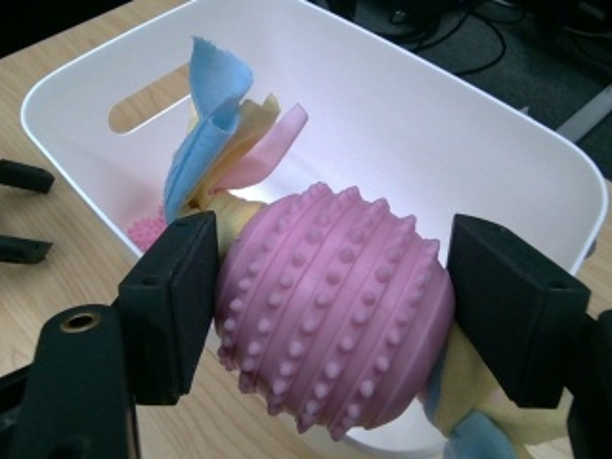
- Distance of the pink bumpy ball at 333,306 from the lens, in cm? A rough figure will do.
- Seen from the camera, the pink bumpy ball at 333,306 lies at a depth of 8 cm.
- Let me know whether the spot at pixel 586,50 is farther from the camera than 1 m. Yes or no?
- Yes
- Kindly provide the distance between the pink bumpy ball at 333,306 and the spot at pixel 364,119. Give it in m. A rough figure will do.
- Measured point to point, the pink bumpy ball at 333,306 and the spot at pixel 364,119 are 0.23 m apart.
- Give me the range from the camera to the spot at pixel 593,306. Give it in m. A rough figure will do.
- The range from the camera to the spot at pixel 593,306 is 0.32 m.
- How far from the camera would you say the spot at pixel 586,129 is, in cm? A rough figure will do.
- The distance from the camera to the spot at pixel 586,129 is 130 cm.
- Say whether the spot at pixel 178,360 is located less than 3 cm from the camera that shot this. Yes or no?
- No
